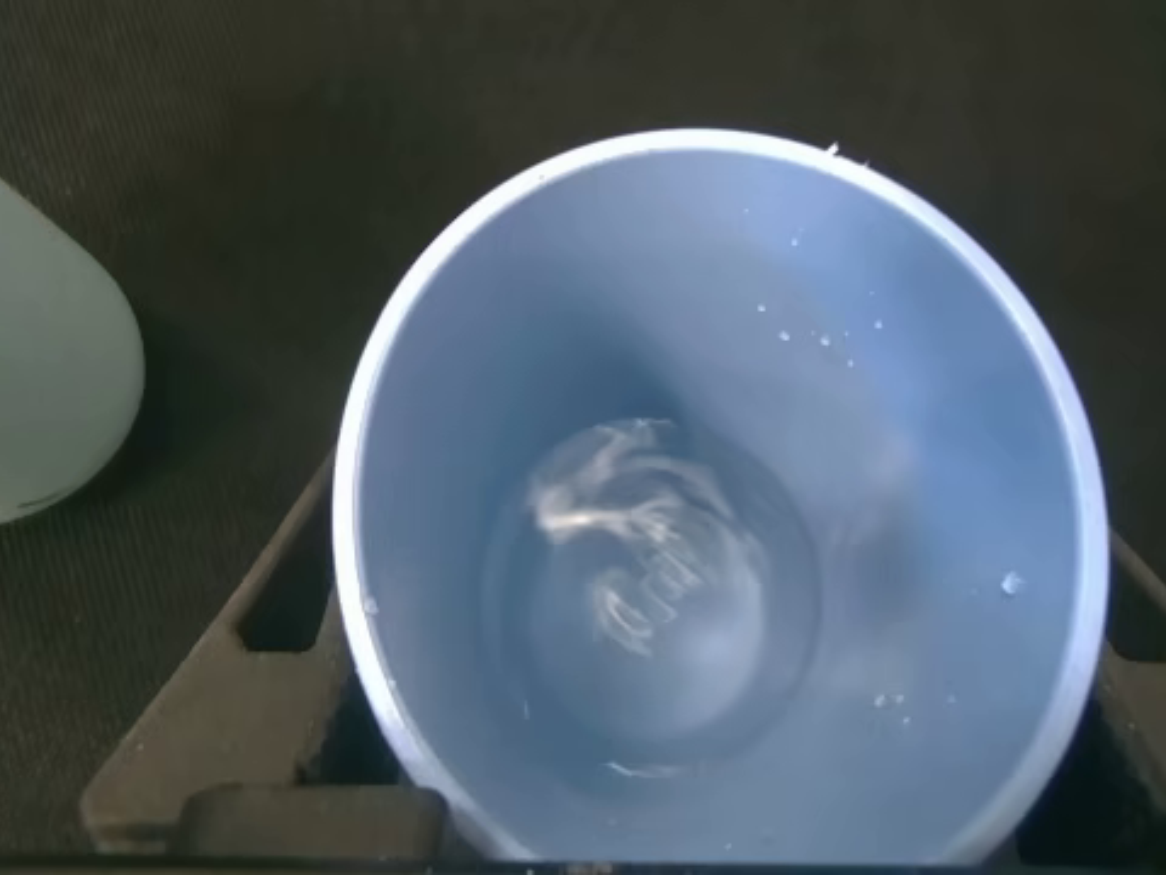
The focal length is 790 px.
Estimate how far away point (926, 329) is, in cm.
9.2
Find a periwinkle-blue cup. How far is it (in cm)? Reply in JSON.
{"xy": [921, 365], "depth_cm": 9.6}
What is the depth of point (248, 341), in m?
0.185
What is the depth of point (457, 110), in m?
0.205
